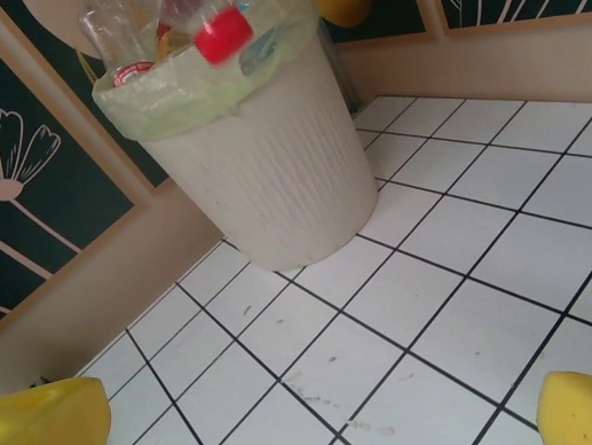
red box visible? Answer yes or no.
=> no
The spot at x=29, y=145 or the spot at x=274, y=344: which one is nearer the camera? Reply in plain English.
=> Of the spot at x=29, y=145 and the spot at x=274, y=344, the camera is closer to the spot at x=274, y=344.
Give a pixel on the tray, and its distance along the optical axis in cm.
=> No tray in view, so I can't say.
Does the photo show a white tiled counter? Answer yes or no.
=> yes
Point to the pale plastic bag, then give the depth in cm.
=> x=181, y=106, 43.2 cm
More than 100 cm between the camera and the spot at x=332, y=110? Answer yes or no.
=> no
